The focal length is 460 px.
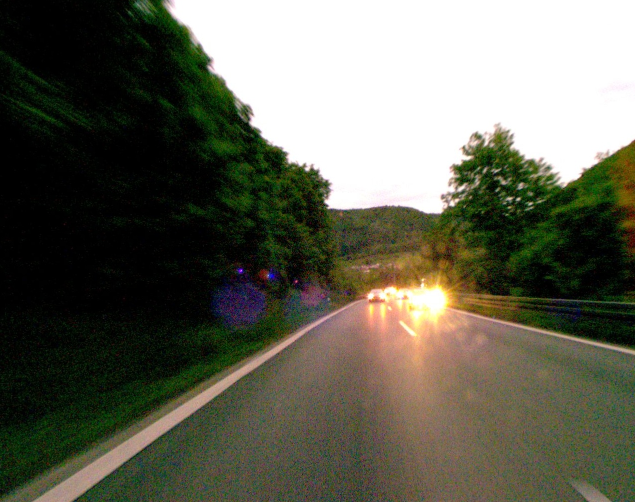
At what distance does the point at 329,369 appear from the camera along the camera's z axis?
9.35 metres

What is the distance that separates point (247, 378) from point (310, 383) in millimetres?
1421

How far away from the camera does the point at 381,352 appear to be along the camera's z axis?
11535 millimetres

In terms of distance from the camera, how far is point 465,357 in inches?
404

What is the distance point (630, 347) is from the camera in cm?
993

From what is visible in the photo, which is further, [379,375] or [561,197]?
[561,197]

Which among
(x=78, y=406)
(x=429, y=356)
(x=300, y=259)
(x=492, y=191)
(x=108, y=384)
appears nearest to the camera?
(x=78, y=406)

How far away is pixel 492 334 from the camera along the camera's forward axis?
14.8m

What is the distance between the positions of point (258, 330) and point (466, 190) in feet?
94.4

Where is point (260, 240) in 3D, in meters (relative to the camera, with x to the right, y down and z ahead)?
(-3.90, -0.67, 32.94)

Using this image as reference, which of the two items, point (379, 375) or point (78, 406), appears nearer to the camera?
point (78, 406)

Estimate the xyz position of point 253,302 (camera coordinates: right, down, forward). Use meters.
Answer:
(-3.52, 2.93, 26.18)

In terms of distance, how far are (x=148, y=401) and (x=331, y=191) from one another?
2497 inches

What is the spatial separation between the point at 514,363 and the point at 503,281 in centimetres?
2685

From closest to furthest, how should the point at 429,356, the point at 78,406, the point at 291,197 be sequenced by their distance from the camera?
1. the point at 78,406
2. the point at 429,356
3. the point at 291,197

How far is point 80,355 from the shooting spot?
29.8 ft

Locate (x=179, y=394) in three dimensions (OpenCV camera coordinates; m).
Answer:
(-2.20, 2.33, 7.44)

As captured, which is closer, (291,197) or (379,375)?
(379,375)

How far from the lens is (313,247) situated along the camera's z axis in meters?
56.7

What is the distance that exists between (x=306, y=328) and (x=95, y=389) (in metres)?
13.8

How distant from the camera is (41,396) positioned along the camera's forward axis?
7055 millimetres

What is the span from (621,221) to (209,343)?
768 inches

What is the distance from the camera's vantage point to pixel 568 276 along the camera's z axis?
22657mm
